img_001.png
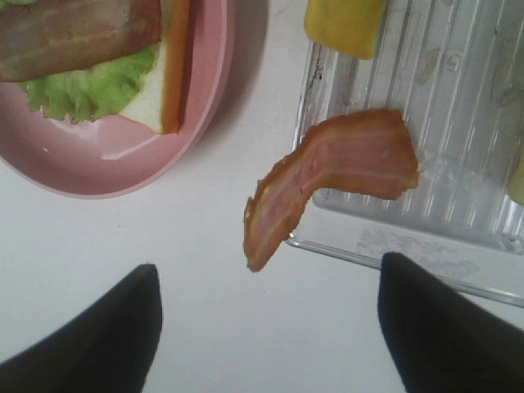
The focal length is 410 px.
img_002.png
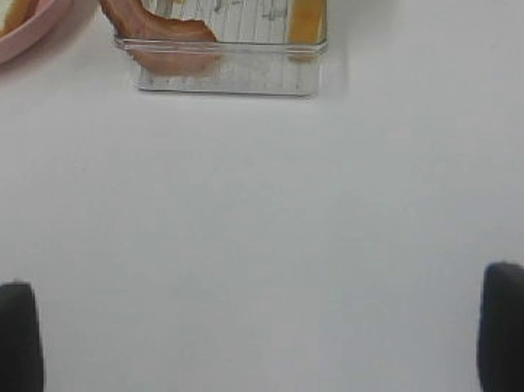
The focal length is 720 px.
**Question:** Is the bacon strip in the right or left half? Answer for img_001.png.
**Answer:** right

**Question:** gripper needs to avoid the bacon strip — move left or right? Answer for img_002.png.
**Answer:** right

